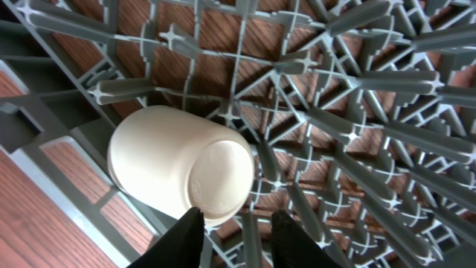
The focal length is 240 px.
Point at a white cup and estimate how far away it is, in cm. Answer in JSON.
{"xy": [181, 157], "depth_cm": 12.6}
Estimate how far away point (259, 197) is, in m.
0.240
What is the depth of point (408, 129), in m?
0.195
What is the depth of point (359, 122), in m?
0.203
